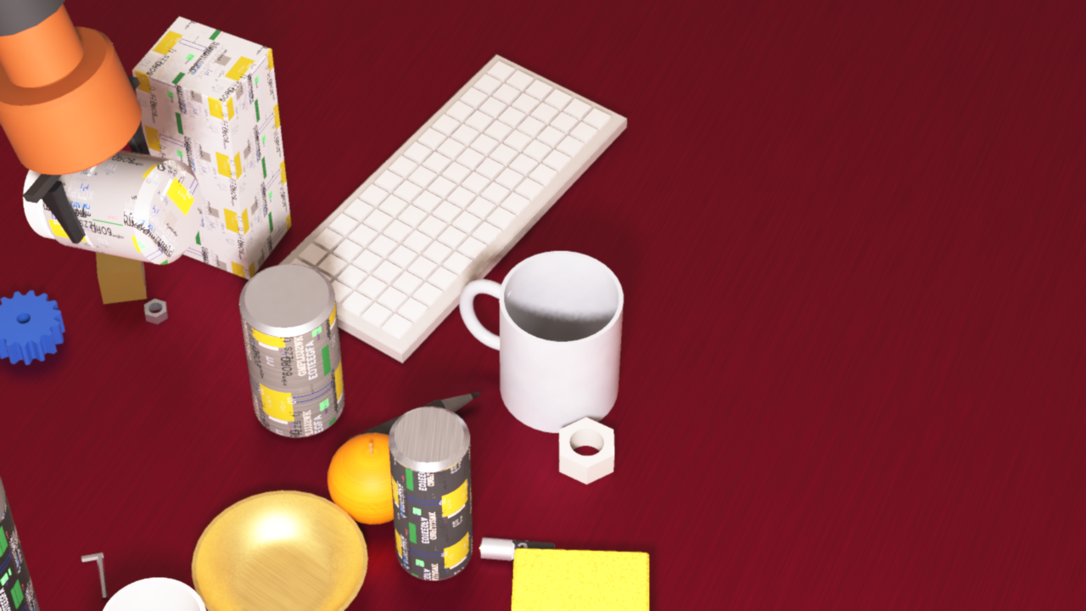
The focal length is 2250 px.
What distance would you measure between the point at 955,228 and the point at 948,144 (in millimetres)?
92

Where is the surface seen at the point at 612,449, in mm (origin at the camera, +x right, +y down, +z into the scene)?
(49, 102, 1593)

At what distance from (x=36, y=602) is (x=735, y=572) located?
18.59 inches

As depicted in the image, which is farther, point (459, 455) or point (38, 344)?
point (38, 344)

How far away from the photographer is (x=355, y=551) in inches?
60.34

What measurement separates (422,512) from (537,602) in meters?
0.098

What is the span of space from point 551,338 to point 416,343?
0.100 m

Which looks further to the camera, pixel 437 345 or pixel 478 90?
pixel 478 90

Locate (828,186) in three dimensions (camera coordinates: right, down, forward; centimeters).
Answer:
(22.7, -9.5, 178.9)

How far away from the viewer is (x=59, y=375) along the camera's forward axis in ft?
5.436

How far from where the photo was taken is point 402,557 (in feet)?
5.040

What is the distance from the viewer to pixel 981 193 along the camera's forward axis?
5.859 feet

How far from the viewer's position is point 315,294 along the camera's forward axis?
154.9 centimetres

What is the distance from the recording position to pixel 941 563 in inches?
61.31

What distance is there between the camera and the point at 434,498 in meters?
1.466

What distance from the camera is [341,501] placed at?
1.544m

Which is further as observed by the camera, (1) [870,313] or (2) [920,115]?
(2) [920,115]
